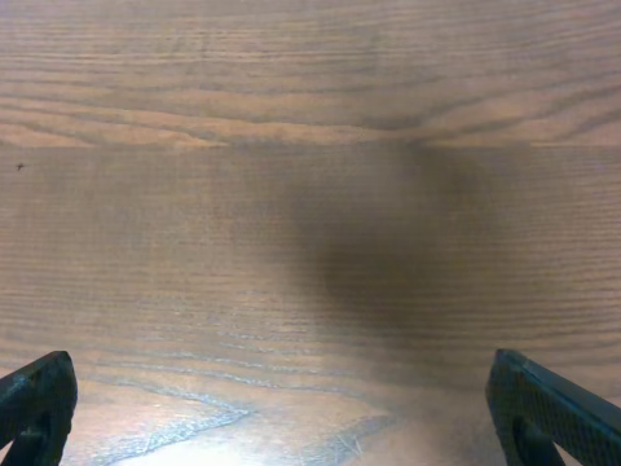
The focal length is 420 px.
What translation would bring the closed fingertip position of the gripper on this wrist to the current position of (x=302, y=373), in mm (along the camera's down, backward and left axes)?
(50, -159, -2)

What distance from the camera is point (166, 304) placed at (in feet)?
0.873

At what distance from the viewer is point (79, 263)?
10.82 inches

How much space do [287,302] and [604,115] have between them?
262 mm

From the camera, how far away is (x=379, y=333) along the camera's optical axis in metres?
0.262

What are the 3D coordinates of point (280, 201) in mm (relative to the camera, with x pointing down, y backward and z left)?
(-22, -291, 22)

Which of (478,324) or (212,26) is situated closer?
(478,324)

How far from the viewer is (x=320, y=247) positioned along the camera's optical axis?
0.280m

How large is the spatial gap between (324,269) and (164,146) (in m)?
0.149

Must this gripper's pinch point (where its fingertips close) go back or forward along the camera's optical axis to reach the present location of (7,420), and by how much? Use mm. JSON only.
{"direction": "back", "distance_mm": 26}

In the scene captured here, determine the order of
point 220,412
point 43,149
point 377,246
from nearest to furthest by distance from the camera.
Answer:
point 220,412, point 377,246, point 43,149

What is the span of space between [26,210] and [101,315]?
10.1 cm

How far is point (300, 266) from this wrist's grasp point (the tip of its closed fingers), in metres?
0.181

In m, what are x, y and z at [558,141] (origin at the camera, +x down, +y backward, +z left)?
(-0.064, -0.307, -0.174)

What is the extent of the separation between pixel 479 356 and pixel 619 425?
201 millimetres

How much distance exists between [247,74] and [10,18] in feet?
0.739

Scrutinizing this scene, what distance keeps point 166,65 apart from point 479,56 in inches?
9.68

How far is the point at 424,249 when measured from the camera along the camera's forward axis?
0.920ft

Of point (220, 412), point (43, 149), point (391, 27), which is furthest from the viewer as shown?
point (391, 27)

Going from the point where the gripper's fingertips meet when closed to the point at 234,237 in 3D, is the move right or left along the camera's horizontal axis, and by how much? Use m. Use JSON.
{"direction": "left", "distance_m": 0.044}

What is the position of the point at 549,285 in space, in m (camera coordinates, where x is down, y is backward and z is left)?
(0.033, -0.273, -0.148)

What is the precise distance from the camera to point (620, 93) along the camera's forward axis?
0.320m

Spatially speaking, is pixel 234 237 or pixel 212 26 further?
pixel 212 26

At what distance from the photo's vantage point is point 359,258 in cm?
27.8

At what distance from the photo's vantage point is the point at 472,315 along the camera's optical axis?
266mm

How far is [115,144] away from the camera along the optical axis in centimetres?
30.5

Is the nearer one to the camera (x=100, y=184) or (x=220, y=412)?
(x=220, y=412)
